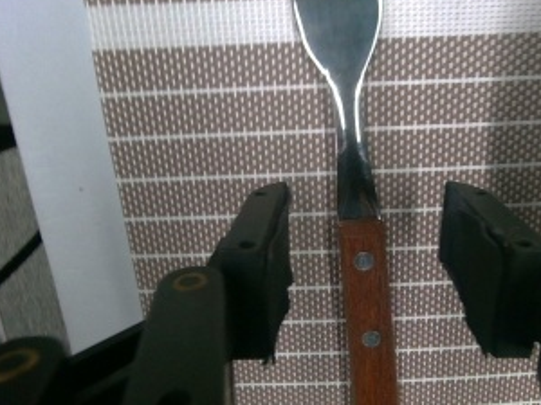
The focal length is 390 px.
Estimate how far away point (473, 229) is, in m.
0.083
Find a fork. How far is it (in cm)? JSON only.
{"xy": [338, 4], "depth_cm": 10.4}
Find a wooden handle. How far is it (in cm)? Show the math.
Position in the image: (361, 233)
Opposite edges: (347, 314), (390, 310)
Size in pixels = √((390 − 347)² + (314 − 310)²) = 43 px
Physical size ≈ 1.4 cm
Depth = focal length × physical size / size in pixels = 390 × 1.4 / 43 = 12.7 cm
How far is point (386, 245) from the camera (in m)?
0.128
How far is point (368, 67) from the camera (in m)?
0.111
